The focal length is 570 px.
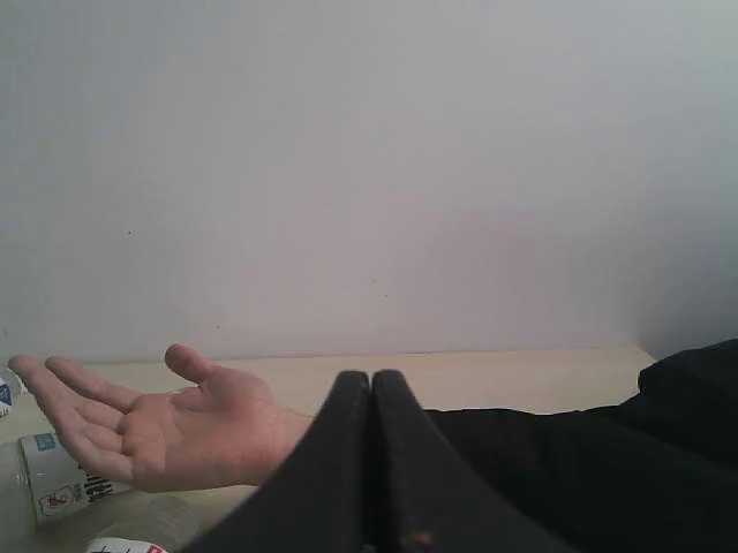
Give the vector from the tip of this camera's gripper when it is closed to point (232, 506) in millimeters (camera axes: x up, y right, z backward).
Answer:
(-171, -108, -340)

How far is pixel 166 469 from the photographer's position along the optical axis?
1.078ft

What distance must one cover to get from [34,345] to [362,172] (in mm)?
448

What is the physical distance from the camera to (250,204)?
664mm

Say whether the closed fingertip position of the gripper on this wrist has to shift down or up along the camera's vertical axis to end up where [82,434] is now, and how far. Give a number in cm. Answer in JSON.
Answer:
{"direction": "down", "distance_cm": 7.1}

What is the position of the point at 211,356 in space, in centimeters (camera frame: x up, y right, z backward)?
(-12.9, -19.7, -72.1)

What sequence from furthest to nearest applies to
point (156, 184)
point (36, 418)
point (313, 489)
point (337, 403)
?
point (156, 184), point (36, 418), point (337, 403), point (313, 489)

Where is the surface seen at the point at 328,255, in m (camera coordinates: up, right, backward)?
(-0.001, -0.048, -0.693)

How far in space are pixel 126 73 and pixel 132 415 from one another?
0.399m

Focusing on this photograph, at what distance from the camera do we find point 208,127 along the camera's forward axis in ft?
2.066

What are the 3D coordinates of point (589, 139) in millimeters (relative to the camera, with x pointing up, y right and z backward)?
(136, 263, -677)

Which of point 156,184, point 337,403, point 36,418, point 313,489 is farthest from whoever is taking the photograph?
point 156,184

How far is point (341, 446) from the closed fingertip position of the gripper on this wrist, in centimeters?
3.5

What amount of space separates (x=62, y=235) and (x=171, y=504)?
14.00 inches

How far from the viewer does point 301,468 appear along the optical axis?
8.0cm

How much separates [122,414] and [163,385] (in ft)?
1.045

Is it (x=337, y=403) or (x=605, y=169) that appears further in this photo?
(x=605, y=169)

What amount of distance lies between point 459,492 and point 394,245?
24.60 inches

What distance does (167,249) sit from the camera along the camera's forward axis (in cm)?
67.1

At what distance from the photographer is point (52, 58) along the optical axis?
0.591 m

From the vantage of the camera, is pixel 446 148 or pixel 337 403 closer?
pixel 337 403

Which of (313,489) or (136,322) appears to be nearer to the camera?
(313,489)

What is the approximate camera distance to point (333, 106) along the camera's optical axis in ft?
2.086

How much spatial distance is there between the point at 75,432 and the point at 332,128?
0.421 m

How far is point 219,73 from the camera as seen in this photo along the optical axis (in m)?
0.612

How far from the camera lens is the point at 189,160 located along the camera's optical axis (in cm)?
64.0

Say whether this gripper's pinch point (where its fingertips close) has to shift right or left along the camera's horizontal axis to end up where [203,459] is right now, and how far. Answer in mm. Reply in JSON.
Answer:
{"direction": "left", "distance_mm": 94}
